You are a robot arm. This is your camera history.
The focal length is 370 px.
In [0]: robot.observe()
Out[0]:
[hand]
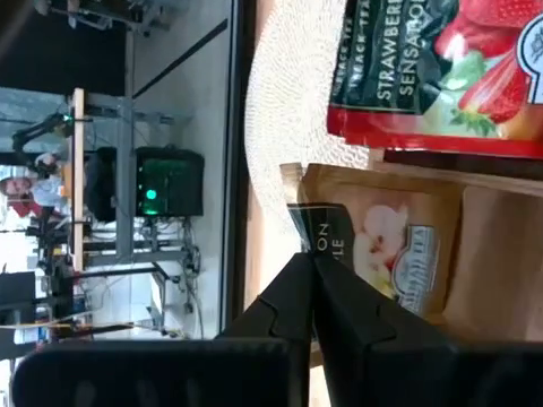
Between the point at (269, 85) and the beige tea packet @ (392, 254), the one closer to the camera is the beige tea packet @ (392, 254).
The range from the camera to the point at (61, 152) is 2023 mm.
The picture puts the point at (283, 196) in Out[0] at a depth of 285 mm.
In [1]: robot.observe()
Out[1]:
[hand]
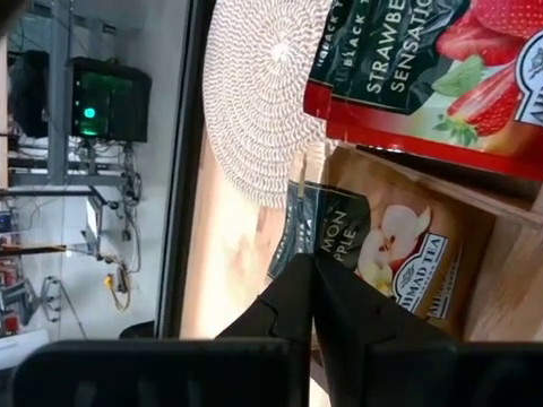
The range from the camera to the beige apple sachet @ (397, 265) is 115 mm.
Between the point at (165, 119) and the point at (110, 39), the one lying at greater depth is the point at (110, 39).
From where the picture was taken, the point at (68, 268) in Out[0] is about 2178 mm away.
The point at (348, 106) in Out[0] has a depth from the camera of 123 mm.
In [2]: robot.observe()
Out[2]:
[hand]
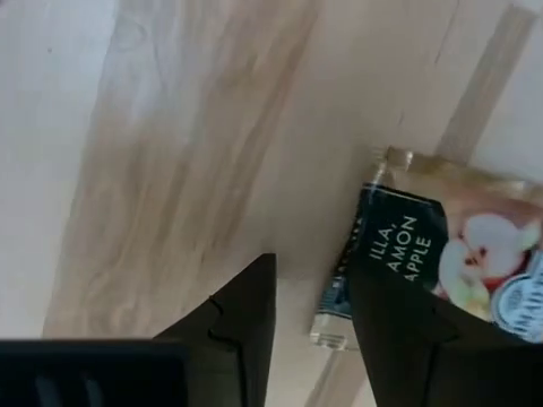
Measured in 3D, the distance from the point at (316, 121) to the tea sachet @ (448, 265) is 56 mm.
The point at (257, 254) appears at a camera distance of 111 mm.
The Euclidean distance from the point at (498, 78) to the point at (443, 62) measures 16 mm.
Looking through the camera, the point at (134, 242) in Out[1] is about 2244 mm away.
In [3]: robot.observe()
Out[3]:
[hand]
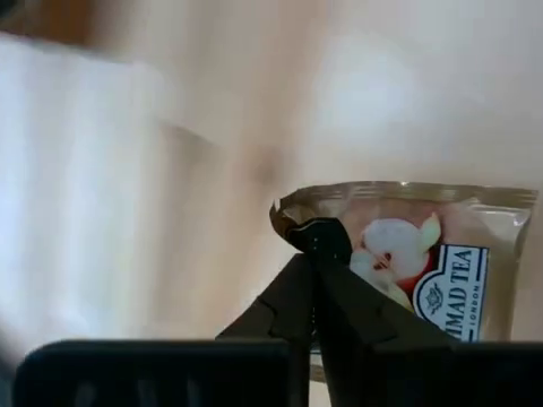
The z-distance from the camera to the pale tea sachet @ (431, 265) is 99 mm.
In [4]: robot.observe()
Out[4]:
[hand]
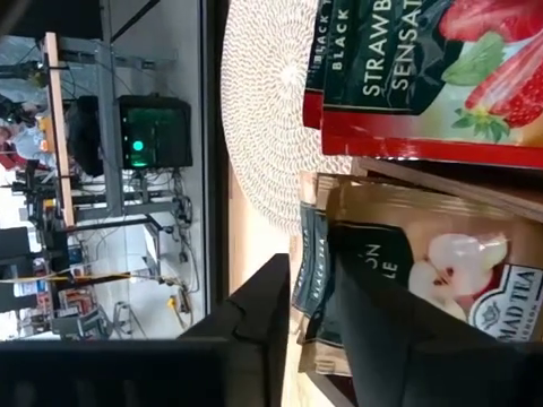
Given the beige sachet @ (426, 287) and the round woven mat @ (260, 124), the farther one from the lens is the round woven mat.
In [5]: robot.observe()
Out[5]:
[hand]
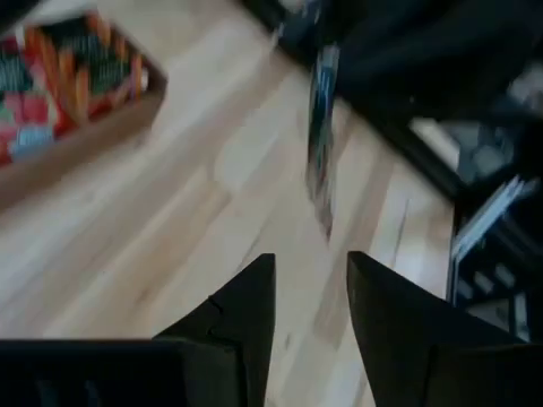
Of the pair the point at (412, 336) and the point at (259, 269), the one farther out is the point at (259, 269).
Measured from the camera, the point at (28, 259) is 259 mm away.
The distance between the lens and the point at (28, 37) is 259 mm.
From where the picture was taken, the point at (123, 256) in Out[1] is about 2348 mm away.
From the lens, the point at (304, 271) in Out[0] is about 90 mm away.
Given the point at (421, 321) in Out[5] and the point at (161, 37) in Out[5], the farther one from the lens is the point at (161, 37) in Out[5].
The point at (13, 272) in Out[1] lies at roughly 3134 mm from the camera.
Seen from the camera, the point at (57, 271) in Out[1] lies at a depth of 3106 mm.
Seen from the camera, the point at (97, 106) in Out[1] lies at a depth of 1904 mm.
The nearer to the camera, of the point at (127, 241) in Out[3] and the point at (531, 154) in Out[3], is the point at (531, 154) in Out[3].
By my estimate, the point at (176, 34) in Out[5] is 452 mm from the camera.
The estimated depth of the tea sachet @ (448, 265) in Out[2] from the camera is 104 mm.
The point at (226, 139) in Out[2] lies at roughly 101 mm from the camera.
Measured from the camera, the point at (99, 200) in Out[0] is 2207 mm away.
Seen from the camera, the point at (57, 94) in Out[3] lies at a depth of 228 mm.
